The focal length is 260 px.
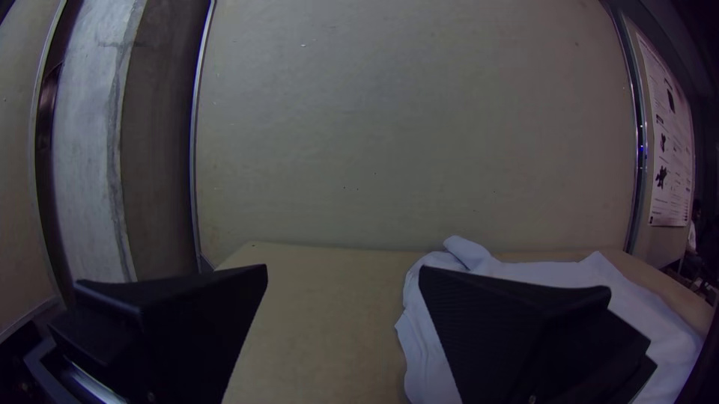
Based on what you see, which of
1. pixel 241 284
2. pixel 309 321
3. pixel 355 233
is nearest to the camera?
pixel 241 284

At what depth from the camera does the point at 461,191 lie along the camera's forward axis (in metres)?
0.555

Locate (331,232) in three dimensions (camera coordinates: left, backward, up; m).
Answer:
(0.027, -0.592, -0.062)

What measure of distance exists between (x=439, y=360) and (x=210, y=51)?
768mm

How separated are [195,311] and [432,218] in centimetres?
57.1

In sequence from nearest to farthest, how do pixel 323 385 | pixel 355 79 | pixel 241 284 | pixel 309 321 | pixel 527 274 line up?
1. pixel 241 284
2. pixel 323 385
3. pixel 309 321
4. pixel 527 274
5. pixel 355 79

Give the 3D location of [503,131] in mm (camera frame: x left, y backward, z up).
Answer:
(-386, -519, 179)

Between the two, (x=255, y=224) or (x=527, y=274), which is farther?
(x=255, y=224)

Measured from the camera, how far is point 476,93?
50.8cm

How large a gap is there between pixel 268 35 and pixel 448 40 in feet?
1.406

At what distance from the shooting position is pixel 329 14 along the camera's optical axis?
0.488 metres

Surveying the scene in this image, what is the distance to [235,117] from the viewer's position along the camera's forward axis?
547mm

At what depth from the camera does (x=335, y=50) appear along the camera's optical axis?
20.01 inches

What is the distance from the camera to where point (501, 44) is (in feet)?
1.557

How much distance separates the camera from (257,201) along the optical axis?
0.586m

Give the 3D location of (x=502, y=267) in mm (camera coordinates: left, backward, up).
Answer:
(-317, -436, -124)

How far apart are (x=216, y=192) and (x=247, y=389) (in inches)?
19.67

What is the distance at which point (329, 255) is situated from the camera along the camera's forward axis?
0.518 meters

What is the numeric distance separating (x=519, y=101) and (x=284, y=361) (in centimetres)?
71.2

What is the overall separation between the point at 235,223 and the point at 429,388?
0.551 meters

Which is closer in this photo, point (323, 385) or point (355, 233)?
point (323, 385)

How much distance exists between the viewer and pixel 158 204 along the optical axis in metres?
0.506

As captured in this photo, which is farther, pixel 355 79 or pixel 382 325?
pixel 355 79
